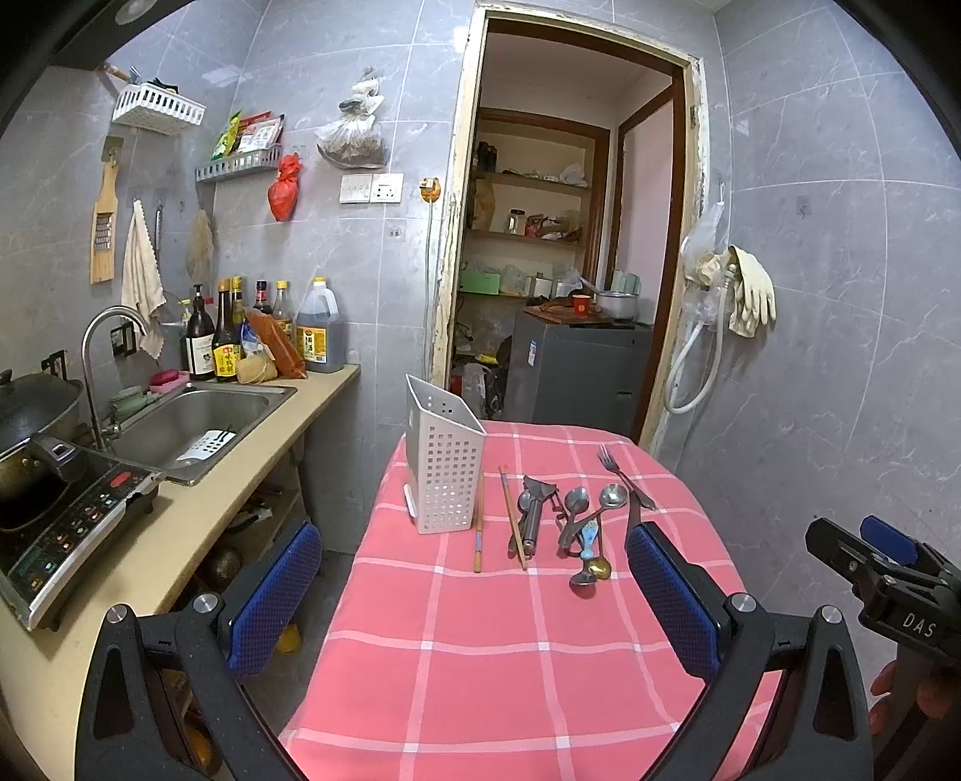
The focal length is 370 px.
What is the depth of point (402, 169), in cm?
80.7
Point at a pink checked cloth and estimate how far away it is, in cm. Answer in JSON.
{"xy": [445, 673], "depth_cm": 25.1}
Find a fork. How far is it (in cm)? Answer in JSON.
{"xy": [605, 456], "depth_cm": 62.5}
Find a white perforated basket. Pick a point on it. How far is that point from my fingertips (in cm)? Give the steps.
Where the fingertips would meet: at (474, 515), depth ≈ 13.1 cm
White perforated basket: at (445, 435), depth ≈ 38.4 cm
Ahead = object depth - fingertip depth = 38.4 - 13.1 = 25.3 cm
Right of the fingertips ≈ -3.1 cm
Down from the fingertips ≈ -1.8 cm
Total distance = sqrt(ahead^2 + right^2 + down^2) = sqrt(25.3^2 + (-3.1)^2 + (-1.8)^2) = 25.6 cm
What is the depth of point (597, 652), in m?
0.277
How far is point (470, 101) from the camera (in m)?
0.735
